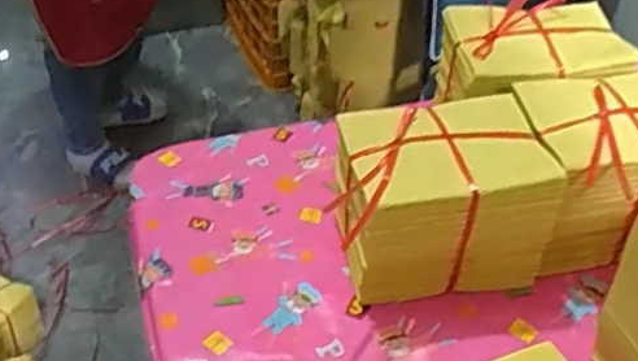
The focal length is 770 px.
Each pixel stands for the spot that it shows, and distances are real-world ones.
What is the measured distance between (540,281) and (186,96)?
148.9 cm

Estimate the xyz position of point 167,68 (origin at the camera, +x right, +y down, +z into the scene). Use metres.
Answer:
(-0.461, -0.342, 2.333)

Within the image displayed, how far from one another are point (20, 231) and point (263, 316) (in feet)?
4.394

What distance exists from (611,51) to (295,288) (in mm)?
382

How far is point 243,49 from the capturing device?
7.407 ft

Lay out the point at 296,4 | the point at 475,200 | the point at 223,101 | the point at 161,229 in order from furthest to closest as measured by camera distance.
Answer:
the point at 223,101
the point at 296,4
the point at 161,229
the point at 475,200

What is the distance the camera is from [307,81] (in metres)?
1.821

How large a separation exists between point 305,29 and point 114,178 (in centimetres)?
57.6

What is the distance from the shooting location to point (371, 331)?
0.646 metres

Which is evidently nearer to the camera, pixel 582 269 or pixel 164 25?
pixel 582 269

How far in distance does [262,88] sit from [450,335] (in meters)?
1.578

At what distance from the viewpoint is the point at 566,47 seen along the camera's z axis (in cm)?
74.7

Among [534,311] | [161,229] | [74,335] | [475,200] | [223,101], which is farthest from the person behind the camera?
[223,101]

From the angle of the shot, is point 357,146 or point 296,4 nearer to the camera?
point 357,146

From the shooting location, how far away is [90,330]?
1.541 meters

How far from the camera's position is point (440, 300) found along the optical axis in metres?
0.667

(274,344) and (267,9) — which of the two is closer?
(274,344)

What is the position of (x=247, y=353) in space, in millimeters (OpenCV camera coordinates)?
(-59, 143, 630)

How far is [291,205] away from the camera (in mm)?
755

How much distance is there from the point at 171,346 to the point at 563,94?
0.401m

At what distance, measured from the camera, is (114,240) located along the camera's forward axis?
67.12 inches

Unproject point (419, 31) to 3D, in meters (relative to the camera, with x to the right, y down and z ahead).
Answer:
(0.199, -0.294, 1.522)

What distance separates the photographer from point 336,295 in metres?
0.673
